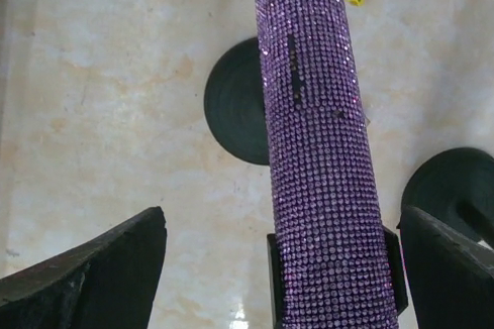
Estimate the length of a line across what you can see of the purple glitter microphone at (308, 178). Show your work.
Physical size ≈ 3.6 cm
Edges: (272, 181), (373, 173)
Size in the image = √((373 − 272)² + (181 − 173)²) = 101 px
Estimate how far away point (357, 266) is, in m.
0.14
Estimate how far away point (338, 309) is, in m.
0.13
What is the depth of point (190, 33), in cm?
34.3
